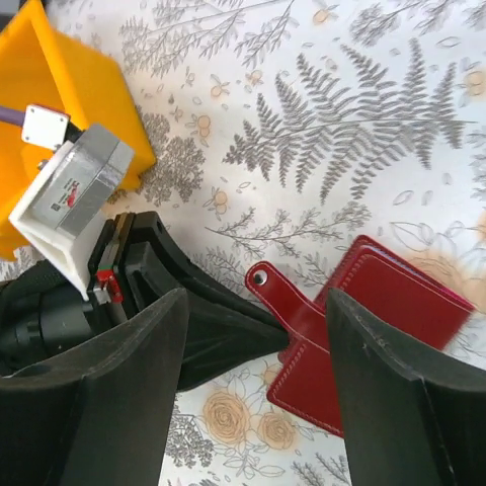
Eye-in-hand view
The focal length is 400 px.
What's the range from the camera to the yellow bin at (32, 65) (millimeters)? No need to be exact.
301 mm
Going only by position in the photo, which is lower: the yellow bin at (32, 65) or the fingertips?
the fingertips
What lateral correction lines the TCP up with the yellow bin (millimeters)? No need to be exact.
left by 173 mm
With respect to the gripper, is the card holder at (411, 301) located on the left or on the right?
right
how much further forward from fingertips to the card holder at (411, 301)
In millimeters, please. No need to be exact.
37 mm
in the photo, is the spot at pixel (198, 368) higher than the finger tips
no
